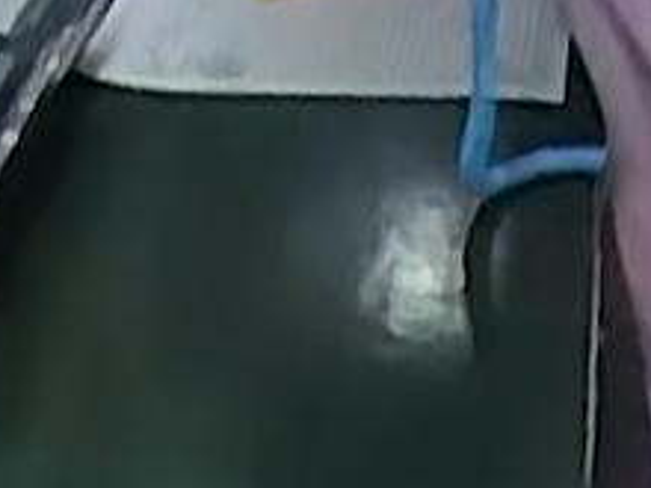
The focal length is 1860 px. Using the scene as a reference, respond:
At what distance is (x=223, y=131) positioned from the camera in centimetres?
76.3

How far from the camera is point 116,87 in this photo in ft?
2.448

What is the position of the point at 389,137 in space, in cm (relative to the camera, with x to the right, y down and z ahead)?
(2.6, -4.3, 75.8)

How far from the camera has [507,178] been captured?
2.220ft

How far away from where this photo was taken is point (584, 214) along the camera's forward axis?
67.3cm

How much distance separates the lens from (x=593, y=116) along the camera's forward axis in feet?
2.226

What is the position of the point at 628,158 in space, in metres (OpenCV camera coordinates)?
(0.113, -0.032, 0.693)

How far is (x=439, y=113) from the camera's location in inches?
29.31

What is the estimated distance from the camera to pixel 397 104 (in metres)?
0.745

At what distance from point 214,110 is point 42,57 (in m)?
0.110

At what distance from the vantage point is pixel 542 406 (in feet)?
2.095

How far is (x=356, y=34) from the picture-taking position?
0.762 meters

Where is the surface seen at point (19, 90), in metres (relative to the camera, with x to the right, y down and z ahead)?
(-0.104, -0.052, 0.638)

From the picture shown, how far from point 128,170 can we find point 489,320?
20.8 cm

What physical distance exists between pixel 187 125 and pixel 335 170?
0.064 m
